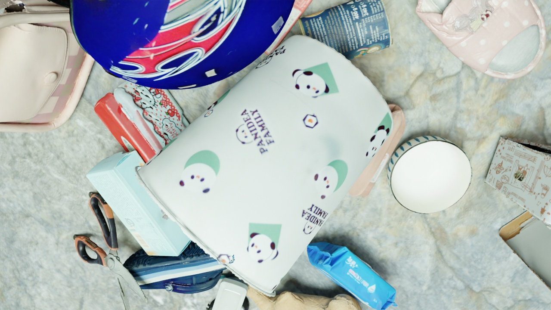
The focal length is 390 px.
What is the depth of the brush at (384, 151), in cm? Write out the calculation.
Edges: (400, 108), (360, 196)
Physical size across the line of sight ≈ 14.4 cm
Apparent size = √((400 - 360)² + (196 - 108)²) = 97 px
Depth = focal length · physical size / apparent size = 390 · 14.4 / 97 = 57.9 cm
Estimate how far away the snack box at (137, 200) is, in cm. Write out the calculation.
Edges: (106, 158), (181, 253)
Physical size across the line of sight ≈ 18.6 cm
Apparent size = √((181 - 106)² + (253 - 158)²) = 121 px
Depth = focal length · physical size / apparent size = 390 · 18.6 / 121 = 60.0 cm
